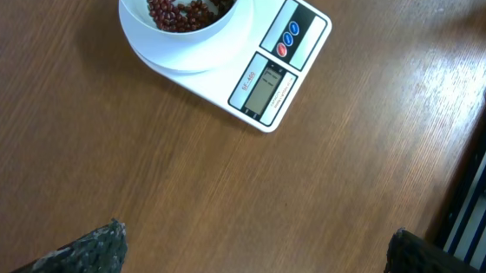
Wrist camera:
Relative to the jaws, the side-to-side position of the scale at (274, 65) is 1.5 cm right.
The approach depth from the fingertips to the scale at (274, 65) is about 25.3 cm.
From the wrist cam's viewpoint, getting the tool on the scale at (274, 65) means going up.
